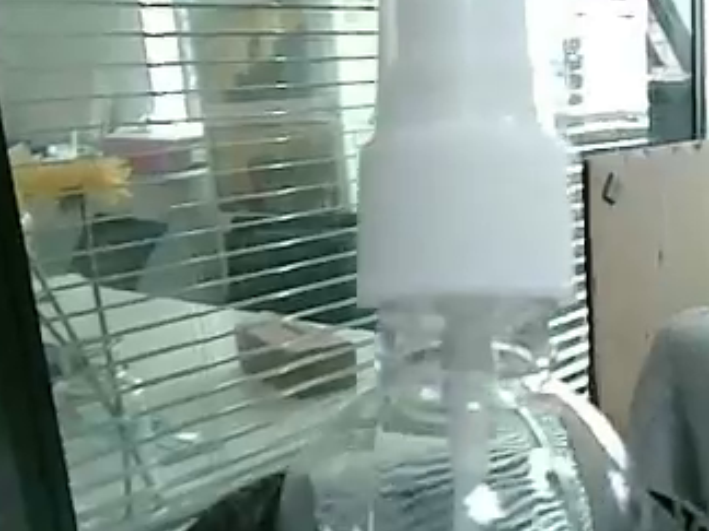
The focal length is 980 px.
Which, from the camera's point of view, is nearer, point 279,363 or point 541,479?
point 541,479

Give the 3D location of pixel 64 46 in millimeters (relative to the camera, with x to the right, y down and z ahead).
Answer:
(-207, -157, 768)

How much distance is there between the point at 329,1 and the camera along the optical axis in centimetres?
91.5

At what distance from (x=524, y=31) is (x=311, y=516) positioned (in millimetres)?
62

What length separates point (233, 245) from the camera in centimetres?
87.7

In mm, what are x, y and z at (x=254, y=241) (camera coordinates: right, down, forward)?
(-86, -20, 889)

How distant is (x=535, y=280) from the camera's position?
11.0cm

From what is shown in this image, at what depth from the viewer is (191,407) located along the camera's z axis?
0.86 meters

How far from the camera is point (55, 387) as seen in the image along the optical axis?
0.78m

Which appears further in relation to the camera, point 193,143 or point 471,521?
point 193,143

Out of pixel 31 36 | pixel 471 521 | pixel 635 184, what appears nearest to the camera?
pixel 471 521

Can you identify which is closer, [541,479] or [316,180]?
[541,479]

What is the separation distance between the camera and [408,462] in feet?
0.36

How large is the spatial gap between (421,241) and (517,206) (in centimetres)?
1.2

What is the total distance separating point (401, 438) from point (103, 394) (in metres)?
0.73

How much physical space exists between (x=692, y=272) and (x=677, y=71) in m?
0.30

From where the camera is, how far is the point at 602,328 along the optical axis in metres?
1.13

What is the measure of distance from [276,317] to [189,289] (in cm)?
9.2

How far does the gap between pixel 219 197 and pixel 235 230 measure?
0.03m

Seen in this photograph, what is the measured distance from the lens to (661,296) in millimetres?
1196

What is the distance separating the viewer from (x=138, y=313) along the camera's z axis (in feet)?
2.71

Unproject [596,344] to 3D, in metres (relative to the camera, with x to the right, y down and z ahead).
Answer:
(0.281, 0.091, 1.124)

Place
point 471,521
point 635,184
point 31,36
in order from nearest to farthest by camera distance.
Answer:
point 471,521 < point 31,36 < point 635,184
